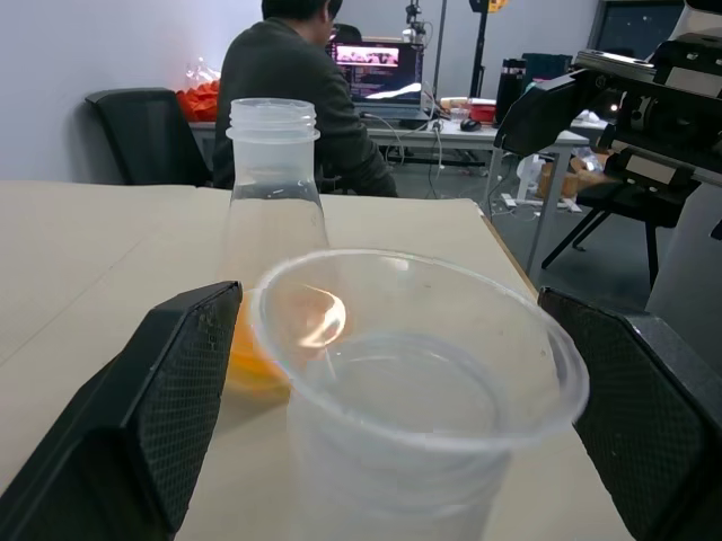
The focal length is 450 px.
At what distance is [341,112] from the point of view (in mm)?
969

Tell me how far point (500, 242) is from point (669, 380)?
0.461m

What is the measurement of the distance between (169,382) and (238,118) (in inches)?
6.73

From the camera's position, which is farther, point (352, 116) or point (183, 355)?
point (352, 116)

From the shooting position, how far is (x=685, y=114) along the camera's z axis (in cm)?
18.7

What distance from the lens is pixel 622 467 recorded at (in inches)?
2.84

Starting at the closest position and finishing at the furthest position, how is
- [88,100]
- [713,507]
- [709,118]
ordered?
[713,507] → [709,118] → [88,100]

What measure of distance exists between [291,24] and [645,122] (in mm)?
988

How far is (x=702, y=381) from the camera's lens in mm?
62

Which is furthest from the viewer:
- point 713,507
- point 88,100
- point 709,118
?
point 88,100

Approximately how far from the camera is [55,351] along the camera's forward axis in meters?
0.301

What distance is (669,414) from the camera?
0.062 m

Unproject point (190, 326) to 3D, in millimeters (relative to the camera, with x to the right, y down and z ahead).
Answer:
(-27, 8, 72)

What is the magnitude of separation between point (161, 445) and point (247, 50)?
3.470 ft

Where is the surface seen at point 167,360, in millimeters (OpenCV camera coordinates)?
(-27, 12, 64)

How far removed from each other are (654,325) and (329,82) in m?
0.973

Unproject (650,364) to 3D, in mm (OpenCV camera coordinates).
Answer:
(44, 14, 65)

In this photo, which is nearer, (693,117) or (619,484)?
(619,484)

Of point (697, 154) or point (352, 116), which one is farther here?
point (352, 116)

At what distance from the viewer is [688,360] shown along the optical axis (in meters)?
0.065

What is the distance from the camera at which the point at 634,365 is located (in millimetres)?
68

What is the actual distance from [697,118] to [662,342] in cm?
16.8

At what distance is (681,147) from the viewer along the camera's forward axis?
0.191m
